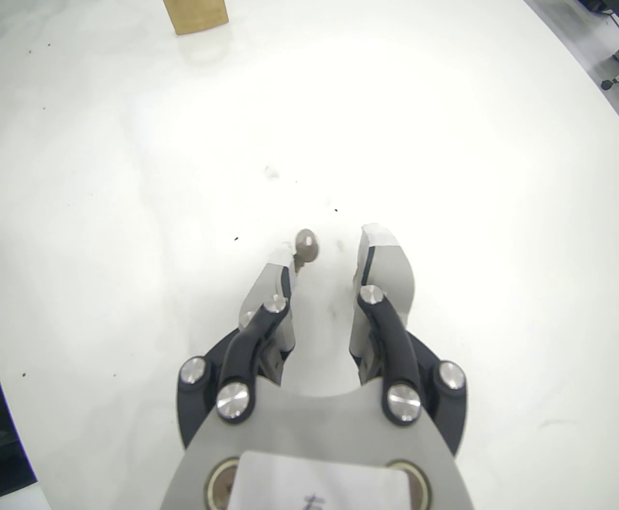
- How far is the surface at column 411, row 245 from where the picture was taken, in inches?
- ~7.1in.
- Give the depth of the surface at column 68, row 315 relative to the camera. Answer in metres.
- ~0.152m.
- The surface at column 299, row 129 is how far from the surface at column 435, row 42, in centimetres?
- ~19.8cm.
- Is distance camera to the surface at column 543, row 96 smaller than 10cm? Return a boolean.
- False
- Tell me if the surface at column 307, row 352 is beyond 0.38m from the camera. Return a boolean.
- False
